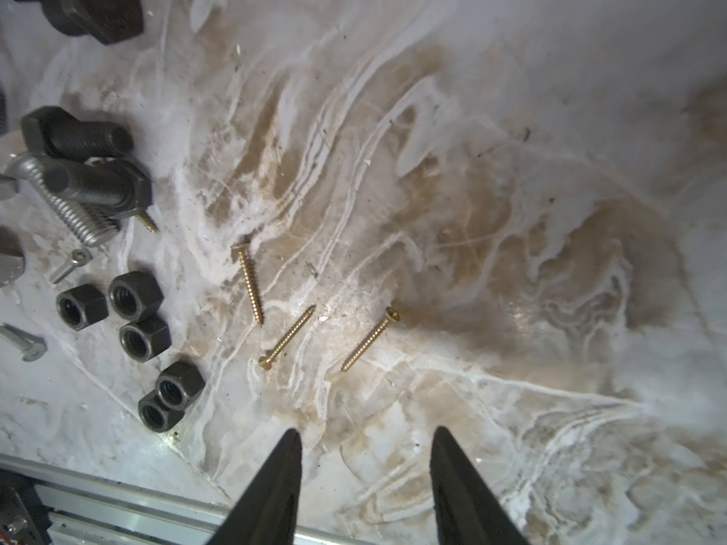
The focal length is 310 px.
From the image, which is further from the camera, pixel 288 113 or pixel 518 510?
pixel 518 510

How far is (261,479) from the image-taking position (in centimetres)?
7.3

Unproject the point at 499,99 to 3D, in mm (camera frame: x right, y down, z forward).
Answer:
(43, -51, 96)

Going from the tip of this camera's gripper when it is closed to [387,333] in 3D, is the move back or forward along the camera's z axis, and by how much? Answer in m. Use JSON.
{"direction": "forward", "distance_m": 0.036}

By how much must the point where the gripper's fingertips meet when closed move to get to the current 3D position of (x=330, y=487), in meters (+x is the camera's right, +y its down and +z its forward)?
(-0.018, 0.060, 0.073)

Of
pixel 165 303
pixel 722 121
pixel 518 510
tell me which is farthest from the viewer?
pixel 165 303

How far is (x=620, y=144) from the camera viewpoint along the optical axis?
9.1cm

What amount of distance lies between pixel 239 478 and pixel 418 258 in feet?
0.557

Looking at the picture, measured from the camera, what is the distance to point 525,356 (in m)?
0.117

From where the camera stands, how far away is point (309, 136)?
0.116m

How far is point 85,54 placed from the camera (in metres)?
0.133

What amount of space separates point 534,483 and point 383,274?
0.108 meters

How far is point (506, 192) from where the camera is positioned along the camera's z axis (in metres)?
0.103

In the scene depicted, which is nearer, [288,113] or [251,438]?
[288,113]

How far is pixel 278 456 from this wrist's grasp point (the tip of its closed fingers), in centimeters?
2.7

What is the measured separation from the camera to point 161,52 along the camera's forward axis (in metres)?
0.123

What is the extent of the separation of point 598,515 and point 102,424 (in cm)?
29.0

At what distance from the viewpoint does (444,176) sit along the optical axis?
0.351 ft

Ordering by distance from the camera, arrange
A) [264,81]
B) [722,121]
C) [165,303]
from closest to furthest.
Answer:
[722,121] → [264,81] → [165,303]

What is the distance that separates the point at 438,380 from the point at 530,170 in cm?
8.4

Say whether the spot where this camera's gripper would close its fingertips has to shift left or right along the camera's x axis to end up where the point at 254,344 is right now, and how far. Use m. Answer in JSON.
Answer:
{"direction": "left", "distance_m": 0.054}

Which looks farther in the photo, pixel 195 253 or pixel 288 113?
pixel 195 253

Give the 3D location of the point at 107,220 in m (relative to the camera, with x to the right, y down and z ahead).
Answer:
(-0.125, -0.024, 0.151)

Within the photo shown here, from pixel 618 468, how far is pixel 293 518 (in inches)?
4.95

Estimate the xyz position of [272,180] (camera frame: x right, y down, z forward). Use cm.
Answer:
(-3.7, -3.5, 12.5)

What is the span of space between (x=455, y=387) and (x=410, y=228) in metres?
0.066

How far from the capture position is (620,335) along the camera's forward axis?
0.106 m
